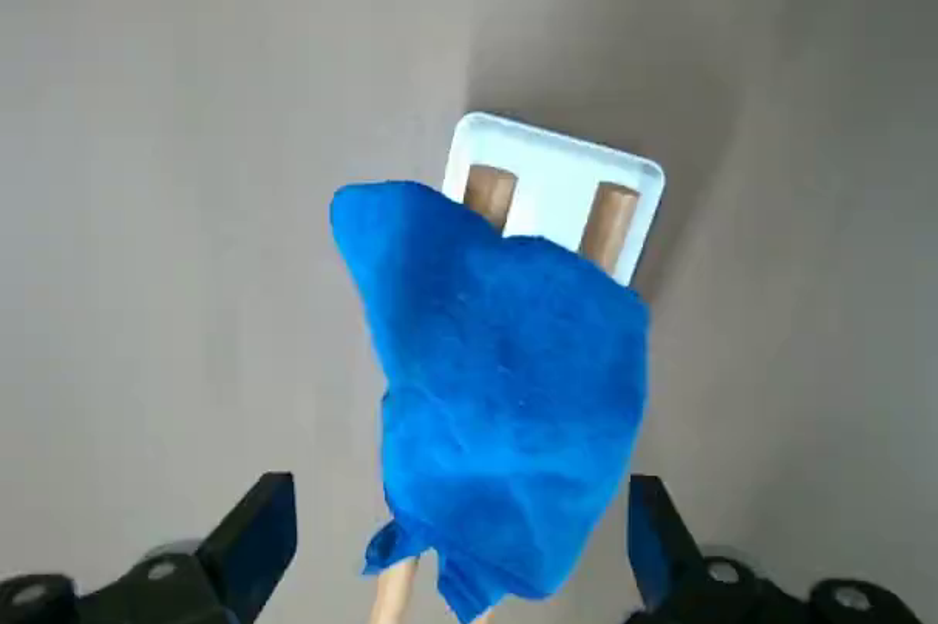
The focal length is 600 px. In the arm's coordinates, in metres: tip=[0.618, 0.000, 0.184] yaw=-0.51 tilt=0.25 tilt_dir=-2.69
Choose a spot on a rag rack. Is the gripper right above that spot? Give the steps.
Rag rack: at (557, 169)
Where the gripper would land: (486, 424)
Gap right in the image: about 0.010 m
Gap up in the image: about 0.058 m
Image right, in the arm's axes = (cos(yaw), sin(yaw)) = (cos(-0.51), sin(-0.51)) = (0.873, -0.488)
Image up, in the arm's axes = (-sin(yaw), cos(yaw)) = (0.488, 0.873)
Move = gap right * image right + gap up * image up = 0.010 * (0.873, -0.488) + 0.058 * (0.488, 0.873) = (0.037, 0.046) m
Target = tip + move = (0.618, 0.000) + (0.037, 0.046) = (0.655, 0.046) m
Distance to move = sqrt(0.037^2 + 0.046^2) = 0.059 m
Lined up (within 0.02 m)? 0.059 >= 0.02, so no
